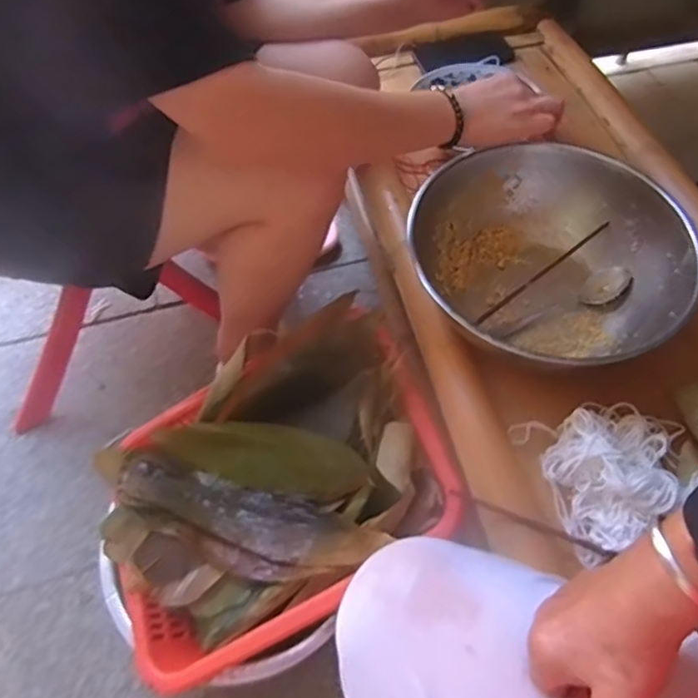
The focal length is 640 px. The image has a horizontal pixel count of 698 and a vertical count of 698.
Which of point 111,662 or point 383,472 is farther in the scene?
point 111,662

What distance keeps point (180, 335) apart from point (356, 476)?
0.481m

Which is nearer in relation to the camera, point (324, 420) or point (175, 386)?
point (324, 420)

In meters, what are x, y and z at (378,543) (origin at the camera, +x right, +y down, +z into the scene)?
(0.033, 0.196, 0.675)

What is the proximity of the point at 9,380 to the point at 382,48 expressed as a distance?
2.683ft

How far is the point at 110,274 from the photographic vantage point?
80.3 cm

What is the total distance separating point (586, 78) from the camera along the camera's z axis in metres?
0.972

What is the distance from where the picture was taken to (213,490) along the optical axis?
818 mm

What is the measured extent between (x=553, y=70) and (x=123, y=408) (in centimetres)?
88.5

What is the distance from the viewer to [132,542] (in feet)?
2.633

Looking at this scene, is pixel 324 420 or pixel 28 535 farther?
pixel 28 535

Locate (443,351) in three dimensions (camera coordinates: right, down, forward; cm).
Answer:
(10.3, 0.1, 68.1)

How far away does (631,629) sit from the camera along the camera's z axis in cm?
37.2

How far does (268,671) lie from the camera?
76.3 centimetres

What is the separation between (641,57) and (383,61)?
836 mm

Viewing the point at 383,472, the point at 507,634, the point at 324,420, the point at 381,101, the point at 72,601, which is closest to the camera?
the point at 507,634

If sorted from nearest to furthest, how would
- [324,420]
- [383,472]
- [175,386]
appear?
[383,472]
[324,420]
[175,386]

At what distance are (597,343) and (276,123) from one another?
42.2cm

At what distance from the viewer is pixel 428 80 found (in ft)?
2.990

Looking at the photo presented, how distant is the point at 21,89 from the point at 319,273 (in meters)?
0.616

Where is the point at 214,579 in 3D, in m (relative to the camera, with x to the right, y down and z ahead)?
(-0.152, 0.263, 0.790)

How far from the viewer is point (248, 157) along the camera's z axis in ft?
1.907

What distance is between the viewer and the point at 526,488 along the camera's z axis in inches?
24.10
